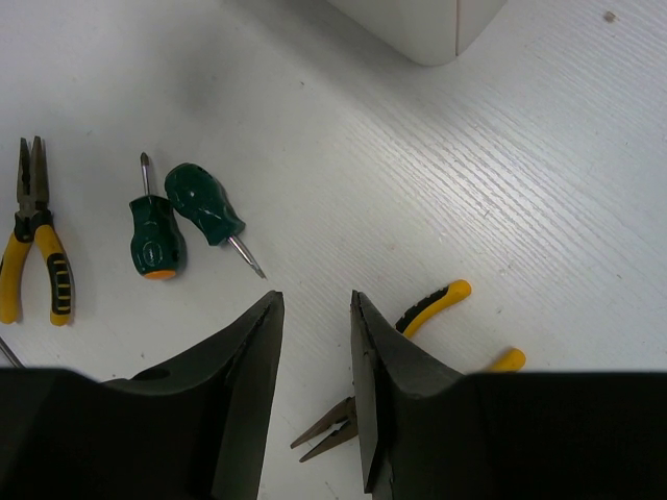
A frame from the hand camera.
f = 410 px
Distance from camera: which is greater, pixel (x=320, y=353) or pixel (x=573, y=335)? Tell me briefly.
Pixel (x=320, y=353) is the more distant one.
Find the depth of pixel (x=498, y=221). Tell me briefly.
It's roughly 249 mm from the lens.
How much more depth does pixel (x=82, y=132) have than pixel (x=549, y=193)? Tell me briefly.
About 96 mm.
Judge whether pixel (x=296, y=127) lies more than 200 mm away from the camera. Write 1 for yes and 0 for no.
1
